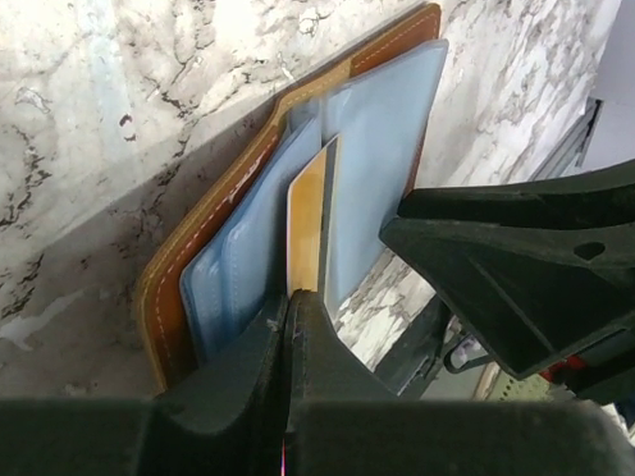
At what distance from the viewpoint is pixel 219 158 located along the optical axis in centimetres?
13.8

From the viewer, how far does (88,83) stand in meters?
0.10

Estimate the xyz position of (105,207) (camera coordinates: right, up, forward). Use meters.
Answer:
(-0.044, 0.006, 0.115)

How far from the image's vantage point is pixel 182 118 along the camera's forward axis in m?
0.12

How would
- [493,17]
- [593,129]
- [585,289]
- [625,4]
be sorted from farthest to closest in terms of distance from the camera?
1. [593,129]
2. [625,4]
3. [493,17]
4. [585,289]

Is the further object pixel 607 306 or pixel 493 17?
pixel 493 17

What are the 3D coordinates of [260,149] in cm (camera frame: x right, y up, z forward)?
(-1.4, 2.2, 13.7)

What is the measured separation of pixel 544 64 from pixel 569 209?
211 mm

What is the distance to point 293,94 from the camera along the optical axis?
14.9 centimetres

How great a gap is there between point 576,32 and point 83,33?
435 mm

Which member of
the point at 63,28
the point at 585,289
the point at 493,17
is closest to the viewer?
the point at 63,28

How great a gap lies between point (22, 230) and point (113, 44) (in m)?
0.04

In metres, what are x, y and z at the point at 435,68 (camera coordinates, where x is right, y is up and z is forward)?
(0.044, 0.063, 0.204)

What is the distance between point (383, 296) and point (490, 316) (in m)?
0.08

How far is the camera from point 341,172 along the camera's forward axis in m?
0.17

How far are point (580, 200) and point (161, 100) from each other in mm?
165

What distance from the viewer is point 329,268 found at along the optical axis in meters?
0.19

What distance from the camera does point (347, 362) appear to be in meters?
0.09

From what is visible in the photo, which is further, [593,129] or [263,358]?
[593,129]

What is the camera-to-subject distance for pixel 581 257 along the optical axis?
0.18m

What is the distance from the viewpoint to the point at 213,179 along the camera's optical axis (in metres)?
0.14

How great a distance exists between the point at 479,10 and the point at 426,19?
6.1cm

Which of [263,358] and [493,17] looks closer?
[263,358]
